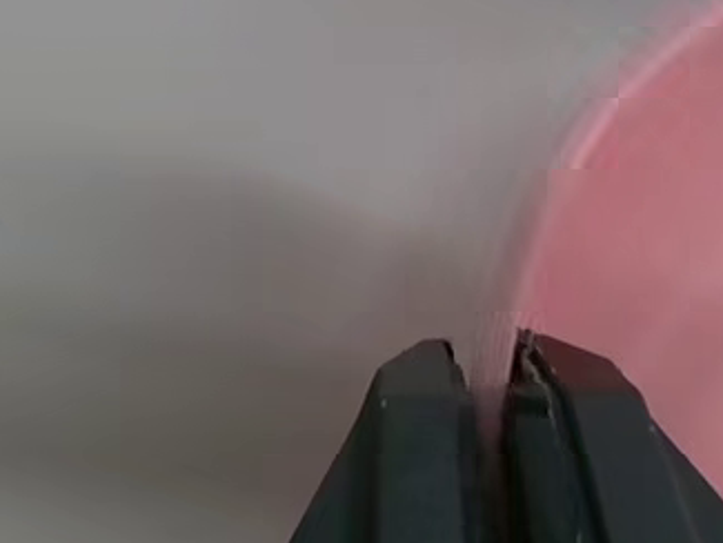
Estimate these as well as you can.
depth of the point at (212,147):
0.14 m
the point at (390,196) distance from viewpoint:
0.16 m
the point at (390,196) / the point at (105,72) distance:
0.05 m
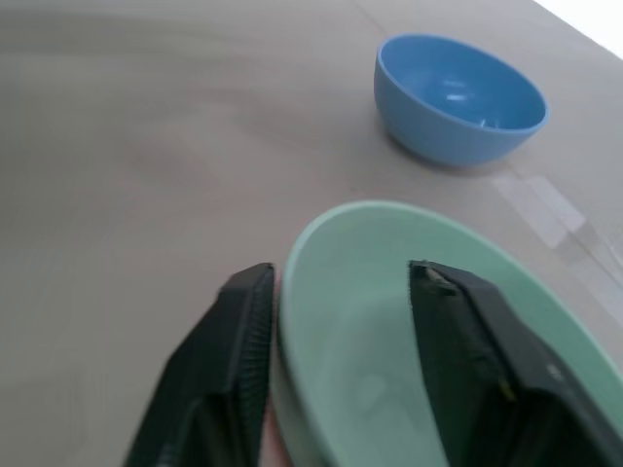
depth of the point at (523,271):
0.17 m
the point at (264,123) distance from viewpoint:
0.28 m
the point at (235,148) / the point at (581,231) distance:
0.27 m
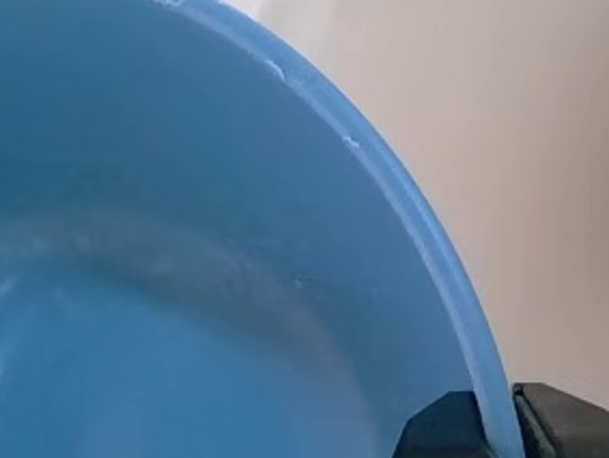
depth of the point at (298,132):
0.09 m
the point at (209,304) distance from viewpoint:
0.13 m
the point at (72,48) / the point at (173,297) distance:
0.04 m
